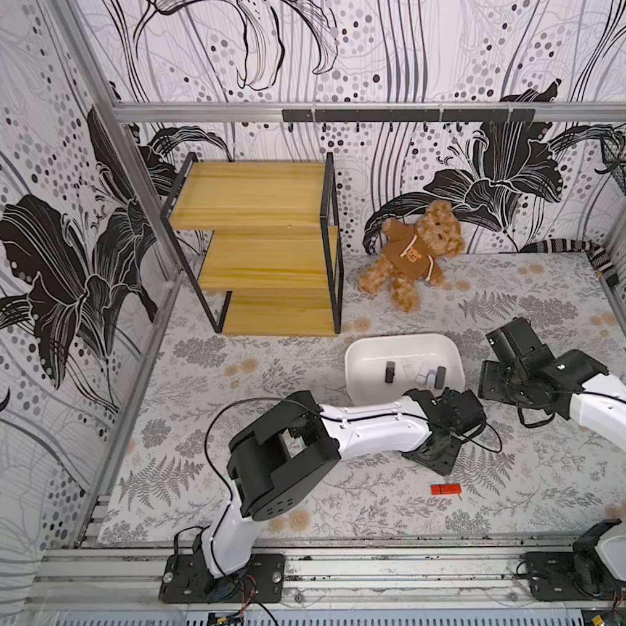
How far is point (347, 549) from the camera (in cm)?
79.1
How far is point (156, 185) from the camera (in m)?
1.078
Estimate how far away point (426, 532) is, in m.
0.802
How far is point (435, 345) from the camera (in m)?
0.984
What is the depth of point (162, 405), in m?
0.964
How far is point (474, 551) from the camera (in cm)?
78.6
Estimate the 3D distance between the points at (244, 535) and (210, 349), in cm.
55.4
